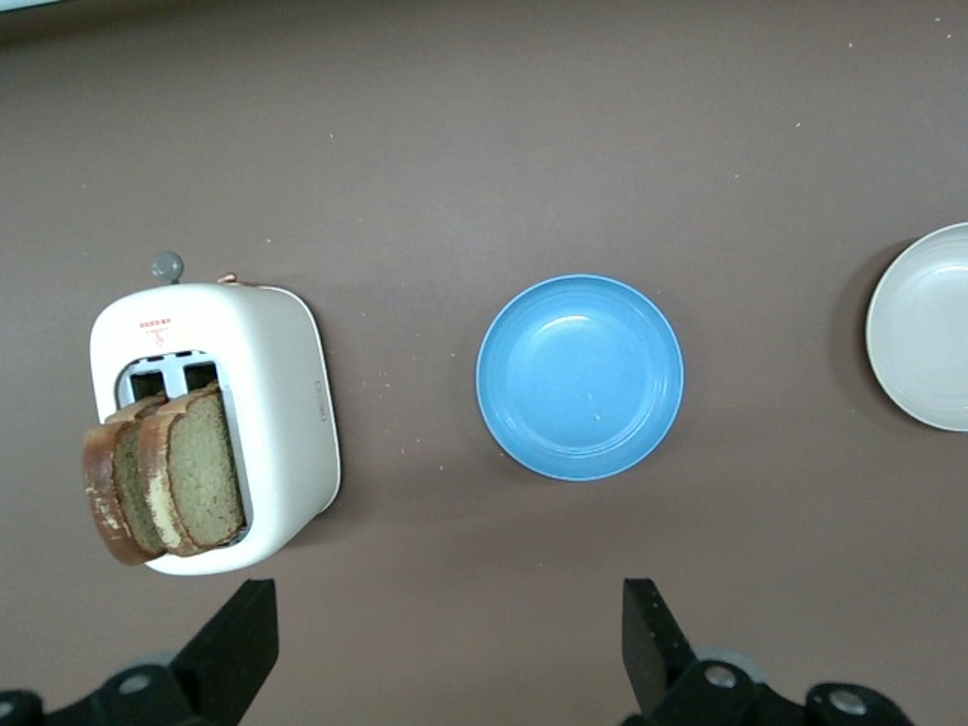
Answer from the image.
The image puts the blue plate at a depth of 58.1 centimeters.
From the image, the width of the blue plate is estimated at 20.1 centimeters.
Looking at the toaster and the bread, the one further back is the toaster.
